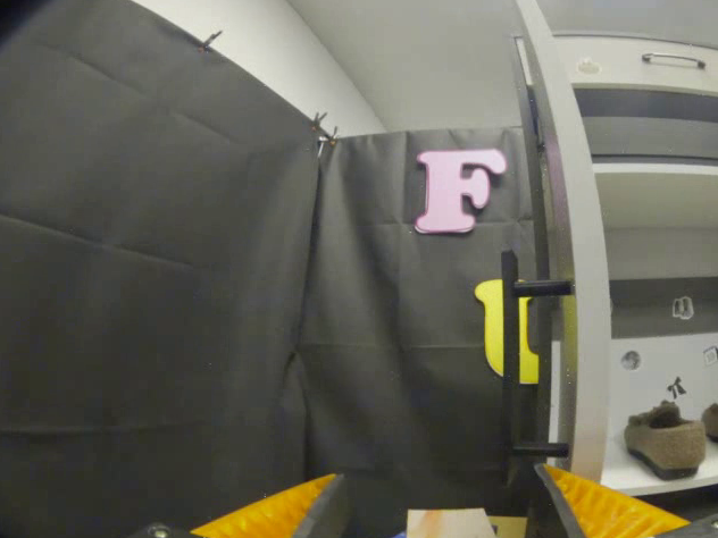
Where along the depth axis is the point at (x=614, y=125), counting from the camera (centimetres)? About 49.5 centimetres
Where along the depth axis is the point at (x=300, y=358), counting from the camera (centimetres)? About 111.9 centimetres
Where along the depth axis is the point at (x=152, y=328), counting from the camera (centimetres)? About 69.5 centimetres
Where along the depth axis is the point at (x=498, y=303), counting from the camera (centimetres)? About 98.8 centimetres
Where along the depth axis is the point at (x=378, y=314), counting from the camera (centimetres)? About 109.9 centimetres
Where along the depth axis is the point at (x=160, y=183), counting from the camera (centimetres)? About 75.8 centimetres
